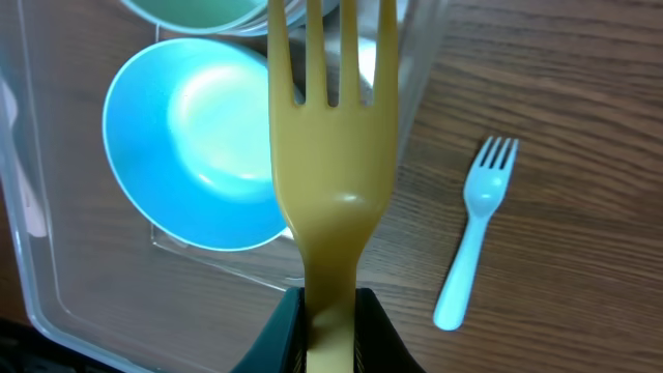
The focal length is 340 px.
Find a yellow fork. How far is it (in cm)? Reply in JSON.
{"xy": [333, 141], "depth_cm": 8.0}
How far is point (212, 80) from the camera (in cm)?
20.6
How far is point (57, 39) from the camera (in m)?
0.246
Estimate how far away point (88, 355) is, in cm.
37.7
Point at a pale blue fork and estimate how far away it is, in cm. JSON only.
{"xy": [487, 182], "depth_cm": 21.3}
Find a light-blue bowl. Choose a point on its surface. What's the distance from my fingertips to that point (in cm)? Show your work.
Where the fingertips would meet: at (327, 308), depth ≈ 9.5 cm
Light-blue bowl: at (188, 115), depth ≈ 21.9 cm
Ahead = object depth − fingertip depth = 21.9 − 9.5 = 12.4 cm
Right of the fingertips ≈ -9.2 cm
Down from the fingertips ≈ -8.0 cm
Total distance = √(ahead² + right² + down²) = √(12.4² + (-9.2)² + (-8.0)²) = 17.4 cm
